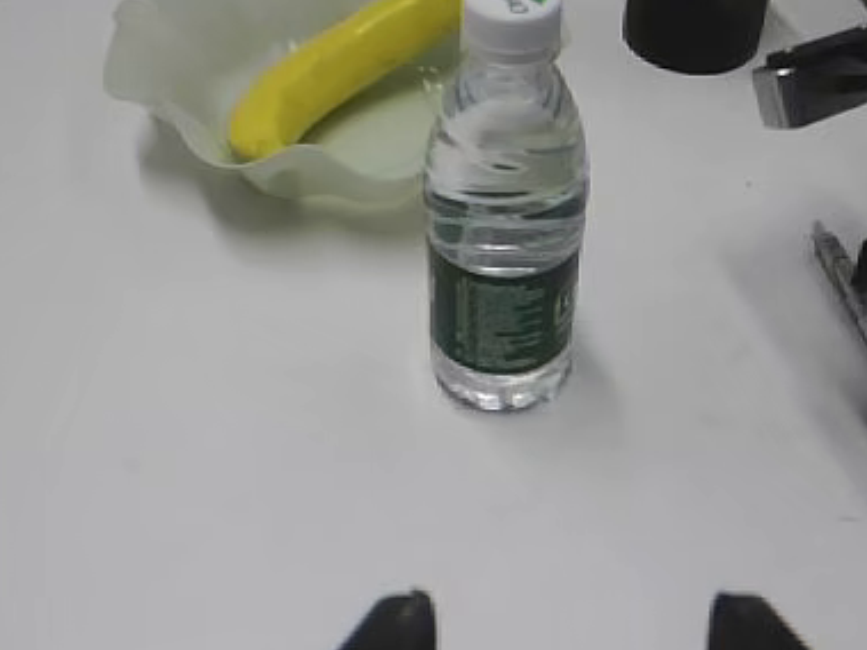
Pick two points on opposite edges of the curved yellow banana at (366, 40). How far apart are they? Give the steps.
Actual size ≈ 3.0 cm
Edge pixels: (350, 16), (388, 70)
Size in the image = √((388 − 350)² + (70 − 16)²) = 66 px
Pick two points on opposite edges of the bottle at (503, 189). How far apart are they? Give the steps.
Actual size ≈ 5.5 cm
Edge pixels: (424, 189), (586, 189)
Size in the image = 586 − 424 = 162 px
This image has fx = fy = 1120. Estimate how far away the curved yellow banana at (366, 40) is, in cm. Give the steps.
Depth = focal length × actual size / size in the image = 1120 × 3.0 / 66 = 50.9 cm
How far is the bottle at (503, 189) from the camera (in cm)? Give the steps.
Depth = focal length × actual size / size in the image = 1120 × 5.5 / 162 = 38.0 cm
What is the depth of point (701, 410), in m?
0.458
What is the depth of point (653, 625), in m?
0.393
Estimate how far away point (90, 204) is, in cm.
51.9
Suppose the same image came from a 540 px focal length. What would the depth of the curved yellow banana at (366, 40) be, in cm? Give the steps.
Depth = focal length × actual size / size in the image = 540 × 3.0 / 66 = 24.5 cm
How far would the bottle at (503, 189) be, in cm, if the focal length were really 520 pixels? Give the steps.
Depth = focal length × actual size / size in the image = 520 × 5.5 / 162 = 17.7 cm
